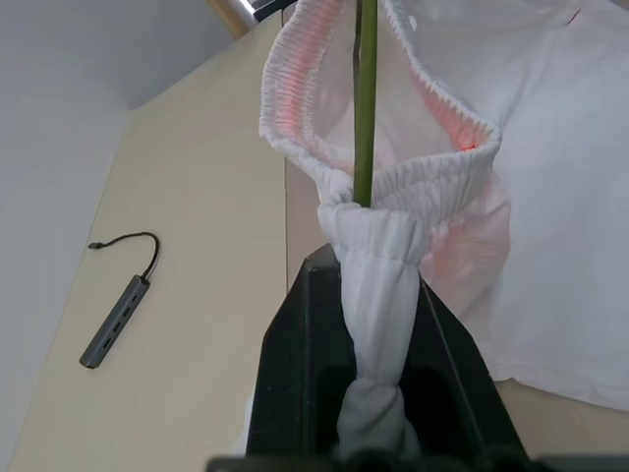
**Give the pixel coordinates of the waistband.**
[378, 246]

